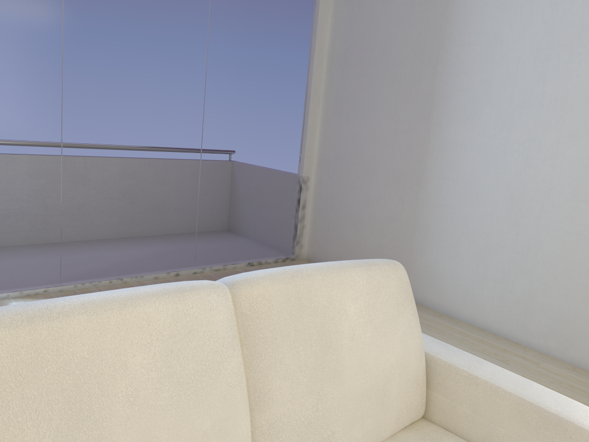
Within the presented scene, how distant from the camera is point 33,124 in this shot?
3068 mm

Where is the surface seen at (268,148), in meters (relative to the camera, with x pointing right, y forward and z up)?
(-0.21, 4.25, 0.60)

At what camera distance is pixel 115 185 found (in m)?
3.47

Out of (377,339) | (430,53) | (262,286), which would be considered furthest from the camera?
(430,53)

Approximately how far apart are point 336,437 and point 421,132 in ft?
9.23

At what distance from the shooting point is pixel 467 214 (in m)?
3.45

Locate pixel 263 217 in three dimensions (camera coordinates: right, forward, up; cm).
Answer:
(-27, 435, 3)

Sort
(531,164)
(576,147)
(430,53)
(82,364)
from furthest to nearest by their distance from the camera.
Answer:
(430,53), (531,164), (576,147), (82,364)

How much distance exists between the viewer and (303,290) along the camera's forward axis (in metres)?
1.28

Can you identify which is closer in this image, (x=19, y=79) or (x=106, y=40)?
(x=19, y=79)

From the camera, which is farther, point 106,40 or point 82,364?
point 106,40

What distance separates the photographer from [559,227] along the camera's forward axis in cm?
300

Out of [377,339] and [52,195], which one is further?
[52,195]

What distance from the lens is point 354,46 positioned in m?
4.14

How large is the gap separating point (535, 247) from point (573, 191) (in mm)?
403

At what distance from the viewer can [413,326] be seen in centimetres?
153

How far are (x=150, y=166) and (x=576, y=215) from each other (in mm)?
2745

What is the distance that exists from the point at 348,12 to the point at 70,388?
3927 mm

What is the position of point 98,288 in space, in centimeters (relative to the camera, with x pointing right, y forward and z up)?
(-134, 348, -46)

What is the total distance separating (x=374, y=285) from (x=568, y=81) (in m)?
2.22

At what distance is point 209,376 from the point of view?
1072 mm

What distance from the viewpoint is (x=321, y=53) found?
4359mm

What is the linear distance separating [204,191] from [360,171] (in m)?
1.27
